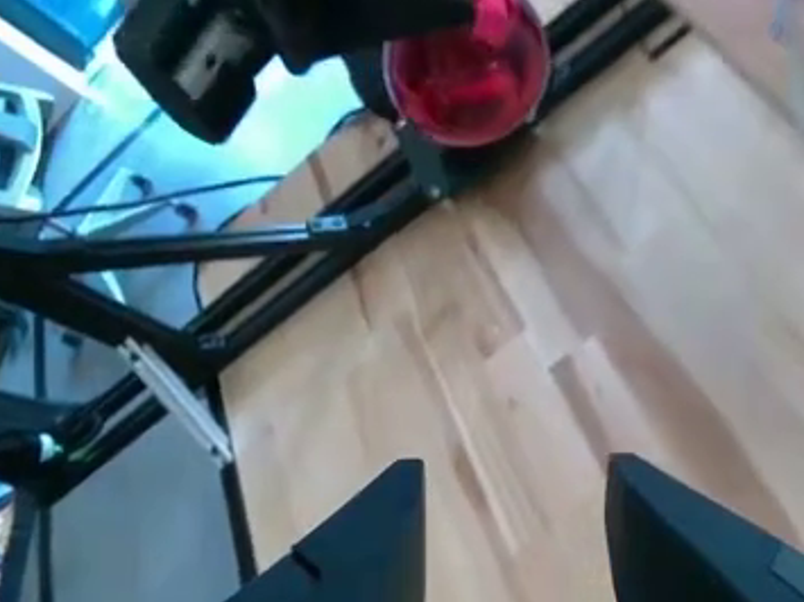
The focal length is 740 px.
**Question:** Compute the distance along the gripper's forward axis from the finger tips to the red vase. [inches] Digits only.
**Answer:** 8.5

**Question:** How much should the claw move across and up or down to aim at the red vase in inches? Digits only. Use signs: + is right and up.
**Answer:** [-0.1, 2.4]

